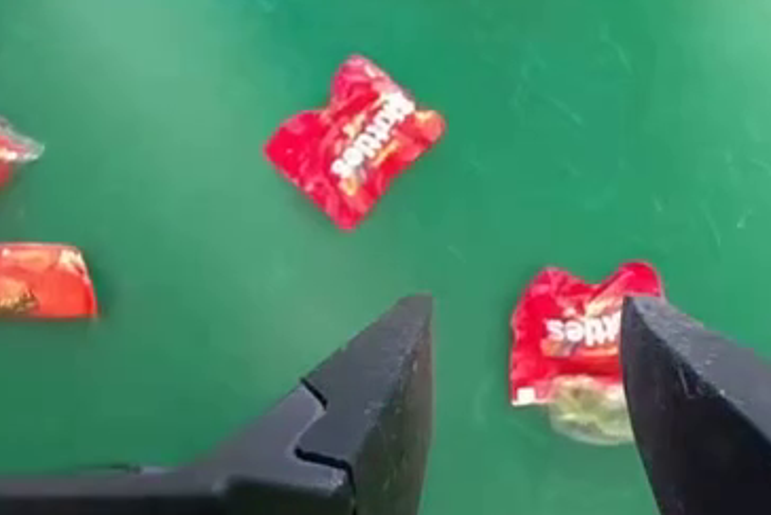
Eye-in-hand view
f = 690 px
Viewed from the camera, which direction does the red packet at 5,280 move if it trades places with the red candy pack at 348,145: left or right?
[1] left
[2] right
2
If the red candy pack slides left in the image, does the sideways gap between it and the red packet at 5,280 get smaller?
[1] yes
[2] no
1
